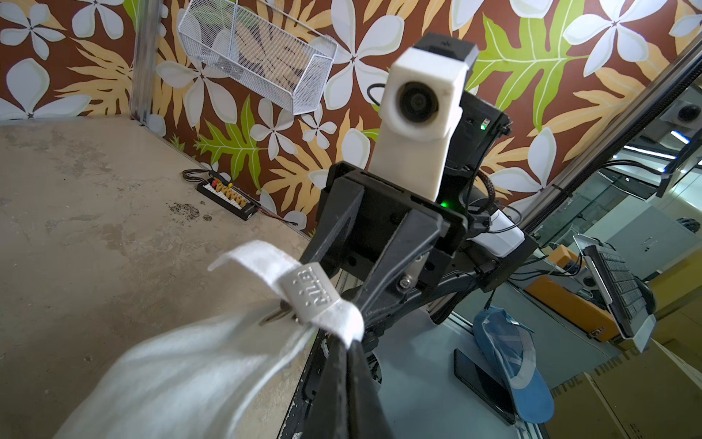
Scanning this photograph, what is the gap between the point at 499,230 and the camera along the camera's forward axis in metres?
0.37

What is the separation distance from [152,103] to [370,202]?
87.9 cm

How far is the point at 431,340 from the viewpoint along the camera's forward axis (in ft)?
2.10

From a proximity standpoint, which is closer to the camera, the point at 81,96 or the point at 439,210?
the point at 439,210

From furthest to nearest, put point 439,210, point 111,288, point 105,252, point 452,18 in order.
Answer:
point 452,18 > point 105,252 > point 111,288 > point 439,210

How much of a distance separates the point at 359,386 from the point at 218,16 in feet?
2.48

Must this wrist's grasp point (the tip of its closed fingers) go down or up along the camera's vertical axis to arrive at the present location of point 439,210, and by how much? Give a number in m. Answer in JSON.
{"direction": "up", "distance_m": 0.054}

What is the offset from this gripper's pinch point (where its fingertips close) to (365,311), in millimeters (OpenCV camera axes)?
(7, -10, 15)

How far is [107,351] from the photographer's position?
0.31m

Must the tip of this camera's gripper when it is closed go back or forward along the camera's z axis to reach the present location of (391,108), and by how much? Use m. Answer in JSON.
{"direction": "forward", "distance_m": 0.029}

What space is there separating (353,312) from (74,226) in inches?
21.17

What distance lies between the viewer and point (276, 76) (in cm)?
60.6

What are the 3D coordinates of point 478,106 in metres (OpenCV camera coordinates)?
(0.100, -0.079, 0.190)

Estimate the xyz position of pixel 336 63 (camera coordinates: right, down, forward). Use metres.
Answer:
(-0.027, -0.326, 0.561)

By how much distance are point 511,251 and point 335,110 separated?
1.525ft

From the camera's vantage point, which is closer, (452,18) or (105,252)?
(105,252)

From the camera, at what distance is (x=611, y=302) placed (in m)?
0.42

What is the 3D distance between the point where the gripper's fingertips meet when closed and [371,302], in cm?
2.4

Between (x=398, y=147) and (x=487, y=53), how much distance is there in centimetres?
48.8

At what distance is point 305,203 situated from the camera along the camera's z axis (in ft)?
2.39

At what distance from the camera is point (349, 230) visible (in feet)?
0.54

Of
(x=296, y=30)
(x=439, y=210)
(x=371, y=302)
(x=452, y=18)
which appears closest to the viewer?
(x=371, y=302)

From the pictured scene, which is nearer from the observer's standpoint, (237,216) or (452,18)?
(452,18)

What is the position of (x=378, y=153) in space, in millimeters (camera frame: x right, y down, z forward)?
(21, -40, 167)

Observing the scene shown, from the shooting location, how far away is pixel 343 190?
6.10 inches

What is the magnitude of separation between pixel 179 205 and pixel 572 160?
33.56 inches

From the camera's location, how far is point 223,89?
0.66 metres
